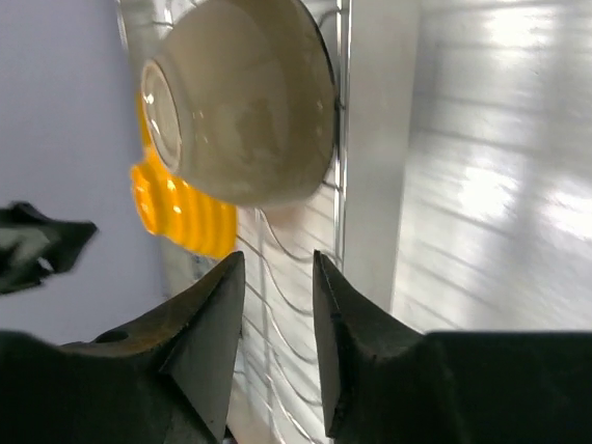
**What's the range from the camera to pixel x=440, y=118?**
The camera is separated from pixel x=440, y=118 by 0.186 m.

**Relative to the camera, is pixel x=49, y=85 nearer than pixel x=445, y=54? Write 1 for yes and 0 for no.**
0

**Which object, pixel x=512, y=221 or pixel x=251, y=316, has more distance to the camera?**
Seen from the camera, of pixel x=512, y=221 and pixel x=251, y=316 the further one is pixel x=251, y=316.

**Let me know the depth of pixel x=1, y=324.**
From the look of it, pixel x=1, y=324 is 0.697 m from the camera.

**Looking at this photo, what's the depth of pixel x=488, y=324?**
The photo places pixel x=488, y=324 at a depth of 0.196 m.

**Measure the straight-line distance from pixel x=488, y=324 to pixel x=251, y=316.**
The segment joining pixel x=488, y=324 and pixel x=251, y=316 has a length of 0.295 m.

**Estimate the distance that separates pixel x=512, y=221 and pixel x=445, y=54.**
In the real scene, pixel x=512, y=221 and pixel x=445, y=54 are separated by 0.077 m, point to point.

